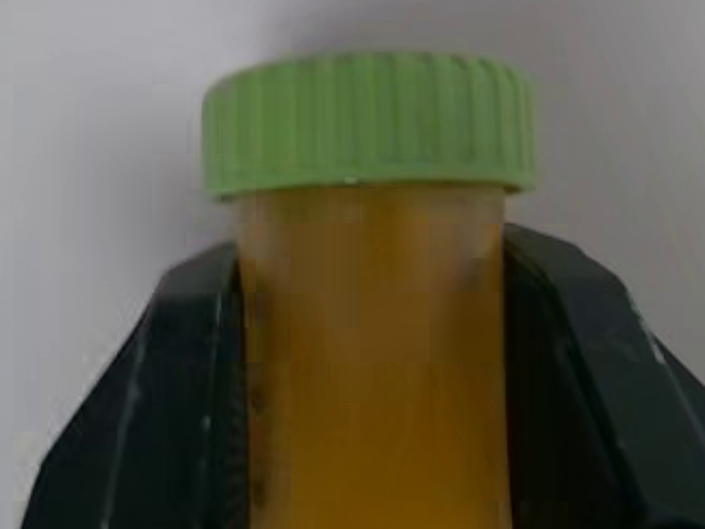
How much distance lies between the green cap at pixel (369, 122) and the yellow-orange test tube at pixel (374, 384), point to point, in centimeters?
They're about 2.4 centimeters apart.
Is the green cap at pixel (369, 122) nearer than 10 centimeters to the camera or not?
yep
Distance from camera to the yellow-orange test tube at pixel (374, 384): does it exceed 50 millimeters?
yep
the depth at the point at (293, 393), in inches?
Maybe 3.2 inches.
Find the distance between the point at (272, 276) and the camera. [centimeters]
Roughly 8.2 centimeters.
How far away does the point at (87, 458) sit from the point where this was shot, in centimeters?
It's about 6.4 centimeters away.
